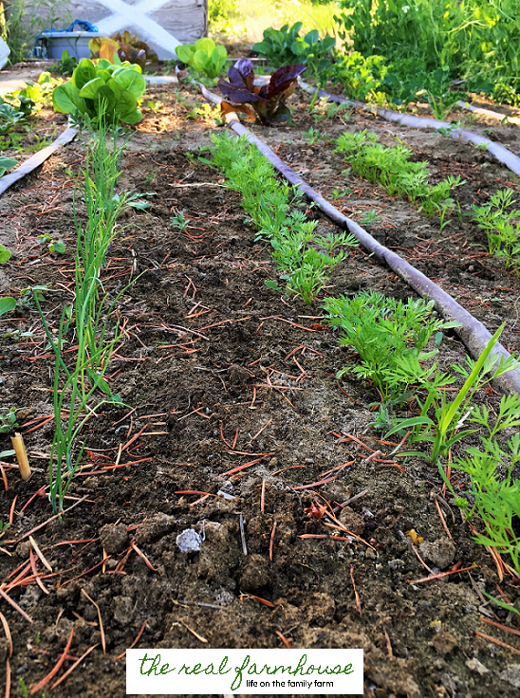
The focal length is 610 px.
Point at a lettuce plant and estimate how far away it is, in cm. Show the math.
Location: (102, 92)
Endpoints: (52, 97), (145, 87)
Apparent span = sqrt((145 - 52)^2 + (97 - 87)^2) = 94 px
Actual span ≈ 24.7 cm
Distance = focal length * actual span / apparent span = 610 * 24.7 / 94 = 160.3 cm
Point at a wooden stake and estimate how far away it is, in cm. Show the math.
Location: (21, 455)
Endpoints: (15, 432), (27, 479)
Apparent span = sqrt((27 - 15)^2 + (479 - 432)^2) = 49 px
Actual span ≈ 5.2 cm
Distance = focal length * actual span / apparent span = 610 * 5.2 / 49 = 64.7 cm
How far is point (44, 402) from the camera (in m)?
0.787
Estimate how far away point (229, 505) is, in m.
0.671
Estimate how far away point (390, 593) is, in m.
0.603
